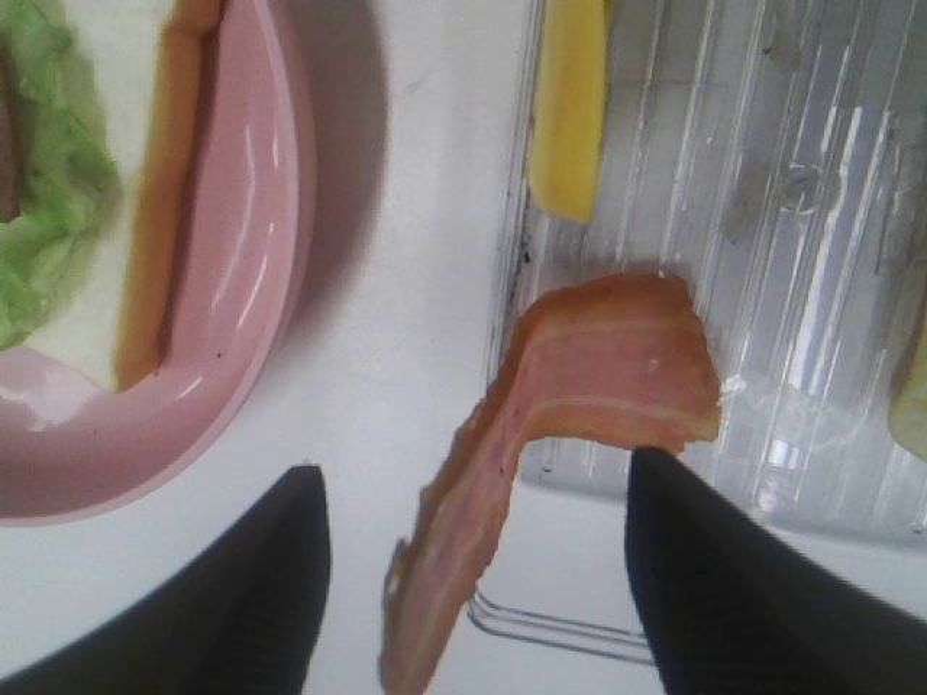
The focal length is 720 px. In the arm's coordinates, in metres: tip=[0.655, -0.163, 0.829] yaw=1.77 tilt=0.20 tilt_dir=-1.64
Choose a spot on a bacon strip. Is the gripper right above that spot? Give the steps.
Bacon strip: at (606, 365)
Spot straight below the gripper: (465, 509)
Error right in the picture: about 0.023 m
Error up in the picture: about 0.003 m
Picture right, in the arm's axes = (cos(yaw), sin(yaw)) = (cos(1.77), sin(1.77)) = (-0.198, 0.980)
Picture up, in the arm's axes = (-sin(yaw), cos(yaw)) = (-0.980, -0.198)
Move = error right * picture right + error up * picture up = 0.023 * (-0.198, 0.980) + 0.003 * (-0.980, -0.198) = (-0.007, 0.022) m
Target = tip + move = (0.655, -0.163) + (-0.007, 0.022) = (0.648, -0.141) m
Length of the move = sqrt((-0.007)^2 + 0.022^2) = 0.023 m
Lined up (within 0.02 m)? 0.023 >= 0.02, so no
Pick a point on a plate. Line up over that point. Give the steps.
Plate: at (84, 449)
Spot straight below the gripper: (465, 509)
Error right in the picture: about -0.123 m
Error up in the picture: about -0.035 m, ignoring height (the point only appears above the landing spot because of the viewpoint)
Picture right, in the arm's axes = (cos(yaw), sin(yaw)) = (cos(1.77), sin(1.77)) = (-0.198, 0.980)
Picture up, in the arm's axes = (-sin(yaw), cos(yaw)) = (-0.980, -0.198)
Move = error right * picture right + error up * picture up = -0.123 * (-0.198, 0.980) + (-0.035) * (-0.980, -0.198) = (0.059, -0.114) m
Target = tip + move = (0.655, -0.163) + (0.059, -0.114) = (0.714, -0.277) m
Length of the move = sqrt(0.059^2 + (-0.114)^2) = 0.128 m
Lined up before the move (within 0.02 m)? 0.128 >= 0.02, so no
